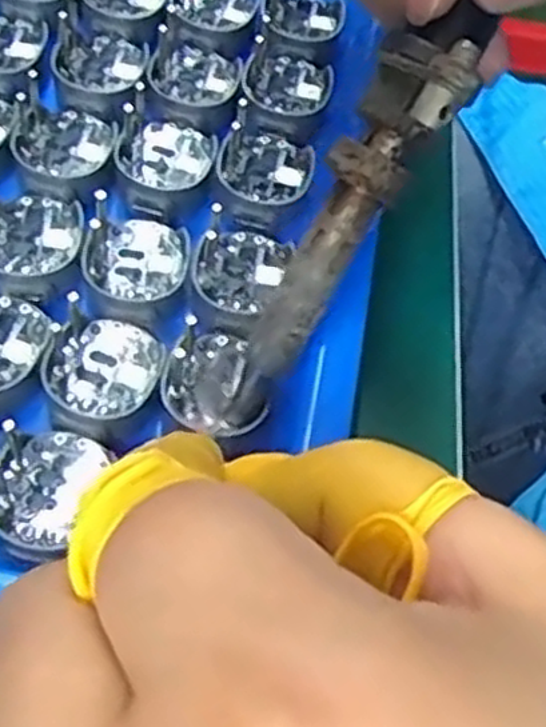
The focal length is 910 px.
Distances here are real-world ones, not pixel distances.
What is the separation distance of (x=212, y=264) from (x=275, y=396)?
4.2 cm

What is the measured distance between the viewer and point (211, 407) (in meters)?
0.210

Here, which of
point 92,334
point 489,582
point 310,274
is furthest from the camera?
point 92,334

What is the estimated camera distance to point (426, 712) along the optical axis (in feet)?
0.304

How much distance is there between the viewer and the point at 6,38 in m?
0.252

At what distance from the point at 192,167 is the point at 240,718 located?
0.173 meters

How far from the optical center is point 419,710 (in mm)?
92

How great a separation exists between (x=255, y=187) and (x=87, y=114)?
50 millimetres

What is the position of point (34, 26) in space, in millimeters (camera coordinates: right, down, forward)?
(-68, -96, 254)

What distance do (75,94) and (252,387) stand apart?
0.101 meters

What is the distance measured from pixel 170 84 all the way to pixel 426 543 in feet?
0.543

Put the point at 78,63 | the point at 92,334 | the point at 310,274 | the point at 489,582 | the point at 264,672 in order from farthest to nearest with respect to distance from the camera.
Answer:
1. the point at 78,63
2. the point at 92,334
3. the point at 310,274
4. the point at 489,582
5. the point at 264,672

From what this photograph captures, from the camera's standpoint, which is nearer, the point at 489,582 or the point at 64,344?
the point at 489,582

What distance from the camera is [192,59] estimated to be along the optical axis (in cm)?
25.7

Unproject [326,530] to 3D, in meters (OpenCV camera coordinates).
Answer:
(0.008, 0.025, 0.141)

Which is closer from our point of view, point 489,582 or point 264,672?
point 264,672

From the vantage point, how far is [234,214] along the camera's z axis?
0.767ft

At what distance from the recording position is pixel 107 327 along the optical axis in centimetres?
21.5

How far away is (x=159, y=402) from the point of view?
208 mm

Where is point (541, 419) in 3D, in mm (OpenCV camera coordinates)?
(105, 22, 358)

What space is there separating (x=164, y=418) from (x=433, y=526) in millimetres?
89

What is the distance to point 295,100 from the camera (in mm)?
254

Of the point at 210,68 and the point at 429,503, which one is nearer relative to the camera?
the point at 429,503
